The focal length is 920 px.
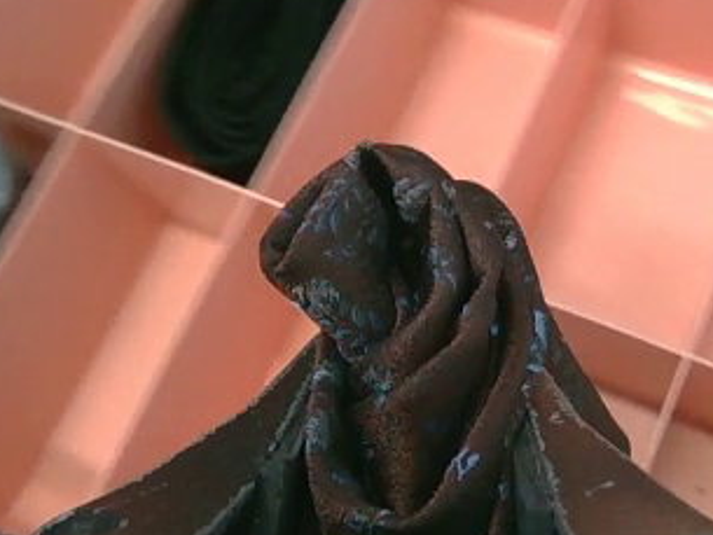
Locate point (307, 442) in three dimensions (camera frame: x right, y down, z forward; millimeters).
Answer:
(-5, 19, 101)

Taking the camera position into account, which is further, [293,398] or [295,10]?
[295,10]

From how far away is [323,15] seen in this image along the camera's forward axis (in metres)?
0.274

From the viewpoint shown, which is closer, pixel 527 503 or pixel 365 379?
pixel 527 503

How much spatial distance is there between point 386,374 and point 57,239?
19.0cm

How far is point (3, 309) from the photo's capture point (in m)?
0.266

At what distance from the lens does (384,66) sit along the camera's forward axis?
0.288 metres

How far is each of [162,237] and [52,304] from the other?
0.044 m

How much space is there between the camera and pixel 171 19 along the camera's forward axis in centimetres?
28.7

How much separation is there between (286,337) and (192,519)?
0.221 metres

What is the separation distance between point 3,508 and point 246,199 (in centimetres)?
12.6

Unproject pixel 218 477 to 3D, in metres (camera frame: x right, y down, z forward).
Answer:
(-0.013, 0.020, 0.091)

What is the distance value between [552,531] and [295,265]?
48 millimetres

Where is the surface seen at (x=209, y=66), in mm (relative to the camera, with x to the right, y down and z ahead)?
(-43, -60, 280)

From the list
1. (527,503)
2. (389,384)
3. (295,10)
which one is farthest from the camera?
(295,10)

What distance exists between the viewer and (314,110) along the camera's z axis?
0.865ft

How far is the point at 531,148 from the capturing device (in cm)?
26.8

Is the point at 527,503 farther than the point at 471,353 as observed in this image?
No

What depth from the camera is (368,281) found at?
0.113m

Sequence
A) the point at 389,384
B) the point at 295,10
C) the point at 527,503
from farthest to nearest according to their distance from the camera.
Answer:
the point at 295,10 > the point at 389,384 > the point at 527,503

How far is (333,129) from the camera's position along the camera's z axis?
0.901 feet

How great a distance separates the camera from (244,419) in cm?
10.9
